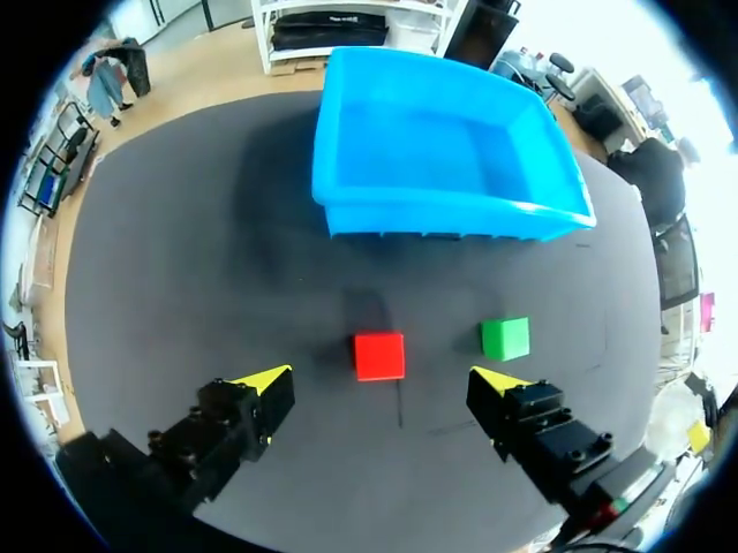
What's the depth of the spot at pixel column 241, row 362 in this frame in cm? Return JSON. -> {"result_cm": 15.6}
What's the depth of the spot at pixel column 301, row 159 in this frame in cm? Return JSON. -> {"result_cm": 18.9}
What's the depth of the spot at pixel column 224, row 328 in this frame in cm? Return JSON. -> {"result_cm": 15.8}
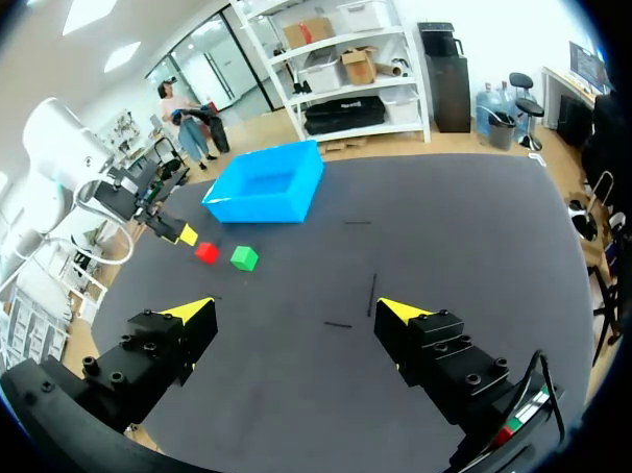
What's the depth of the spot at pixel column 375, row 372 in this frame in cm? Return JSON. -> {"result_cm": 20.7}
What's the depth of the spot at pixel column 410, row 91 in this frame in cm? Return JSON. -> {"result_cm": 144.4}
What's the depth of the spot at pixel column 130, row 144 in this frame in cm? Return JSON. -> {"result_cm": 294.3}
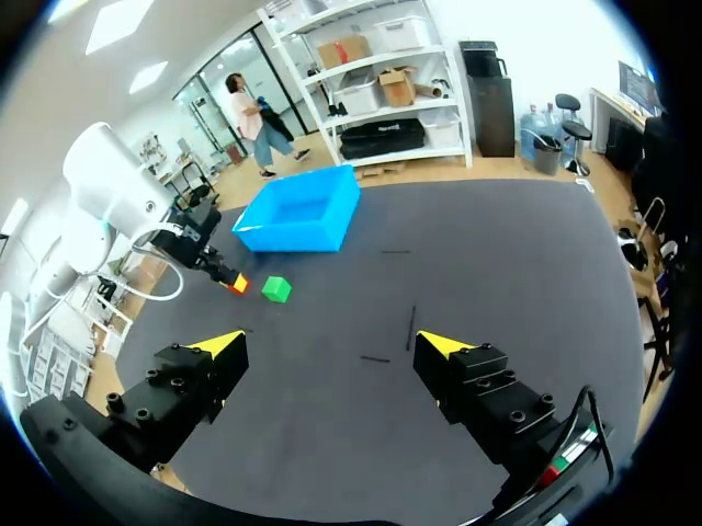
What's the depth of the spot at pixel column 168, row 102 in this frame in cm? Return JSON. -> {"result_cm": 296.0}
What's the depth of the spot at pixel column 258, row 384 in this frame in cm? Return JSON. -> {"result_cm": 28.0}
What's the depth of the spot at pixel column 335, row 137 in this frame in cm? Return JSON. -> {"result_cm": 184.7}
